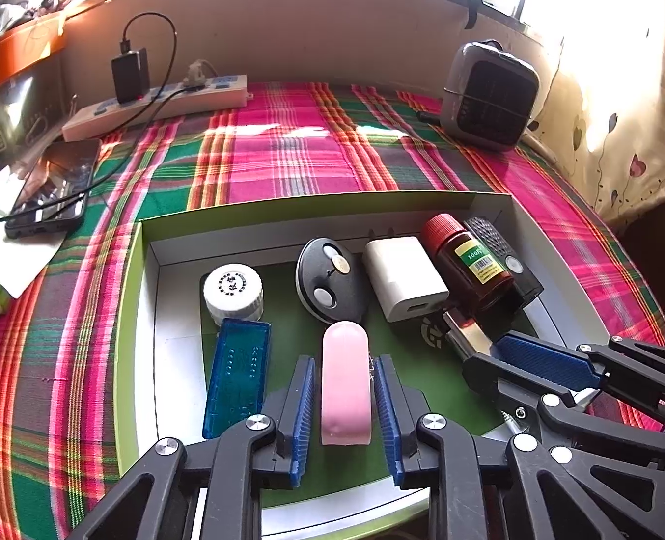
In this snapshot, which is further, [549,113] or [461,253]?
[549,113]

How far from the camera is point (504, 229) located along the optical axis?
20.0 centimetres

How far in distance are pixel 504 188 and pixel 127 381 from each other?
337mm

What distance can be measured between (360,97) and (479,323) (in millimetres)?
358

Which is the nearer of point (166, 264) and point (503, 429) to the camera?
point (503, 429)

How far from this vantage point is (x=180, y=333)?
12.9 cm

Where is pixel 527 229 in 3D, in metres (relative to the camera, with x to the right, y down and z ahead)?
(0.135, -0.030, 0.178)

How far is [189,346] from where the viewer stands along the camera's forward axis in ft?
0.411

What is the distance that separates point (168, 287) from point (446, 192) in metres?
0.169

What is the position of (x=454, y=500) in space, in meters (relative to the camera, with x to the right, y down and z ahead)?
(0.025, 0.048, 0.046)

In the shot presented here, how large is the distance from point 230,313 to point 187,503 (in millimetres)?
79

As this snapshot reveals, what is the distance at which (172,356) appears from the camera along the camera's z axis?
4.74 inches

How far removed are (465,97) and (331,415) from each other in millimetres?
348

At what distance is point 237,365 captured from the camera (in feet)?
0.358

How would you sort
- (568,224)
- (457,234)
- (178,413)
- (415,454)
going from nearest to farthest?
(415,454) < (178,413) < (457,234) < (568,224)

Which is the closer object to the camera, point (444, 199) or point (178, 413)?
point (178, 413)

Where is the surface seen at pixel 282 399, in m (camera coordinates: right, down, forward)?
(-0.016, 0.041, 0.090)

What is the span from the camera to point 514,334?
0.128 meters

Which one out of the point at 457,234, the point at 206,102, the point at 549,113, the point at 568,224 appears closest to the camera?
the point at 457,234

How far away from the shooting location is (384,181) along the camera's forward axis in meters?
0.233

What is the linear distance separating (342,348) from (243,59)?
473 mm

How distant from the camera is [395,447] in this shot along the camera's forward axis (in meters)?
0.068

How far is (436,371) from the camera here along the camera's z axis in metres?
0.133
